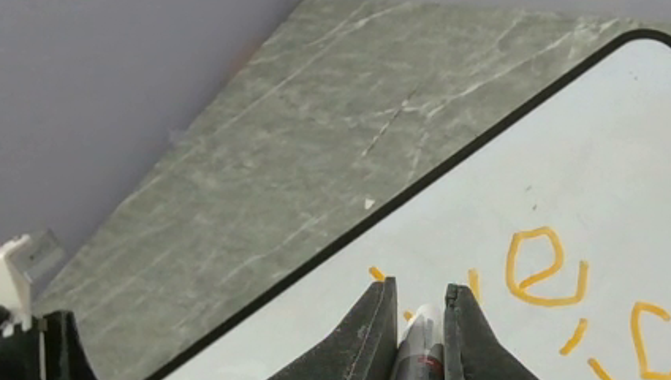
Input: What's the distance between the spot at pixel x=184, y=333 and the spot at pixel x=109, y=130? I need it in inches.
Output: 12.2 inches
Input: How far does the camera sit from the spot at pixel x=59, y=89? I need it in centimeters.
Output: 80.2 centimeters
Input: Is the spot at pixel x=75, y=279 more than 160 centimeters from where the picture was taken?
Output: No
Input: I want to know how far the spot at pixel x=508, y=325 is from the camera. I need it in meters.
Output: 0.325 meters
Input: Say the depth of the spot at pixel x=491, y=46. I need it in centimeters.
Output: 69.3 centimeters
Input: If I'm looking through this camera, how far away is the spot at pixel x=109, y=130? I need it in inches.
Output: 33.4 inches
